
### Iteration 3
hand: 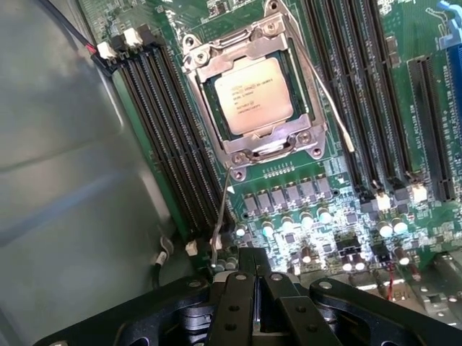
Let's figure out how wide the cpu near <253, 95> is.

It measures about 43 millimetres.


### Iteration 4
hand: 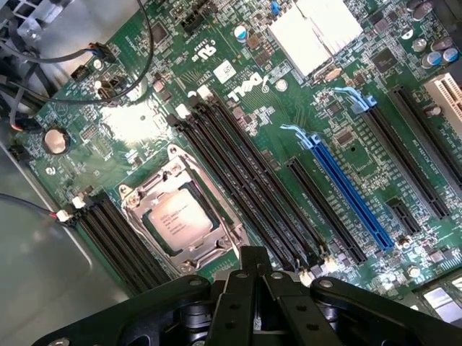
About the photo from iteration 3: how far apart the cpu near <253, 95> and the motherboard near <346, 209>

I get 102 millimetres.

